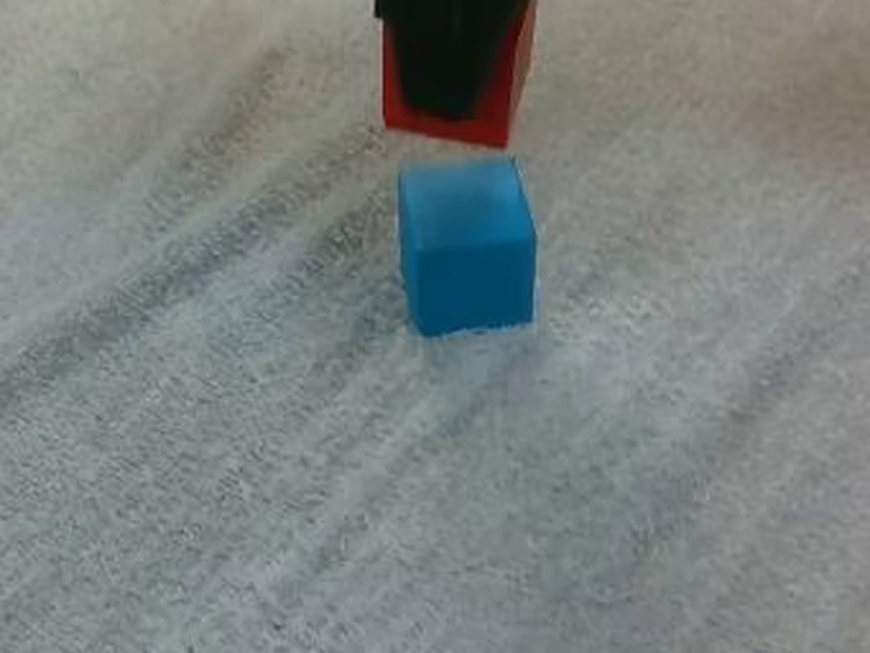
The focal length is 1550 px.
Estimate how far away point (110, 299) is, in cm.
48.0
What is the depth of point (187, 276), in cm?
48.6
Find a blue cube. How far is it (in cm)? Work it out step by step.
Pixel: (468, 235)
Edge pixels: (461, 163), (475, 331)
Span in the image = sqrt((475 - 461)**2 + (331 - 163)**2) = 169 px
True span ~ 5.1 cm
Distance = focal length * true span / span in the image = 1550 * 5.1 / 169 = 46.8 cm
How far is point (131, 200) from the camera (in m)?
0.509
